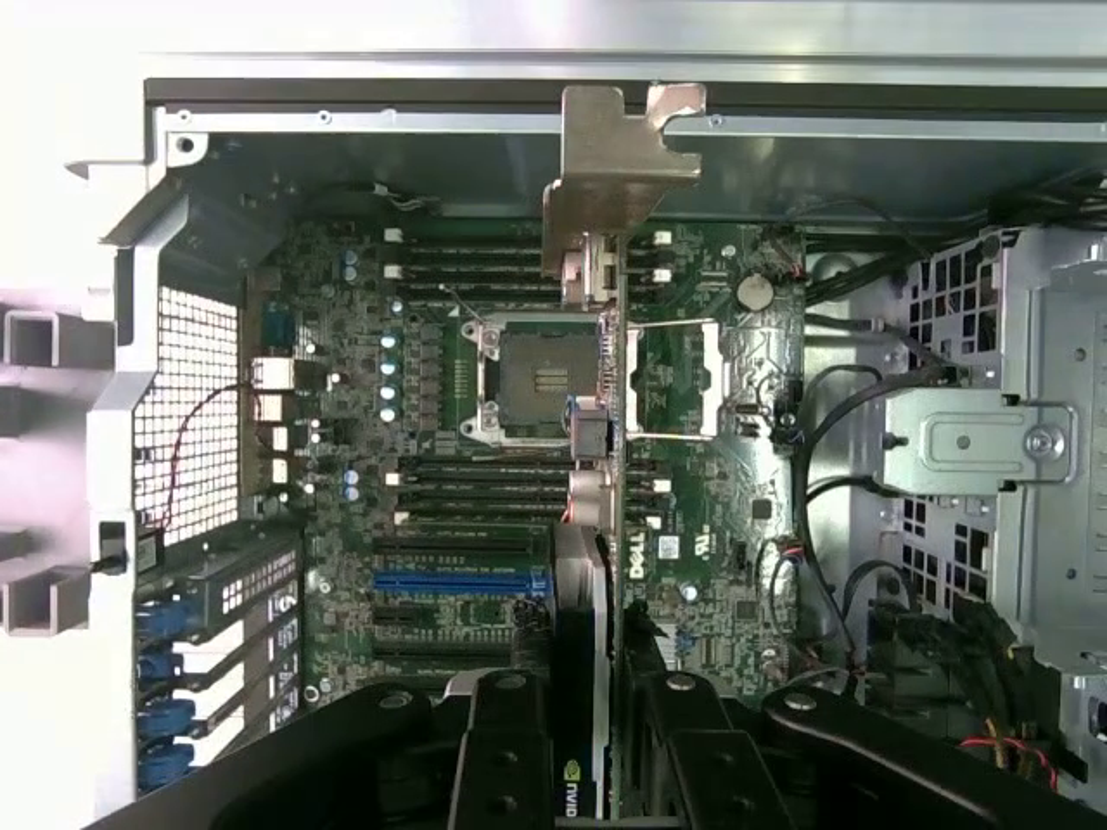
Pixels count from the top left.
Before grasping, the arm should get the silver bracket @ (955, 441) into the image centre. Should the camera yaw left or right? right
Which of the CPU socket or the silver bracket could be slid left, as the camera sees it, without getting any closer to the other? the CPU socket
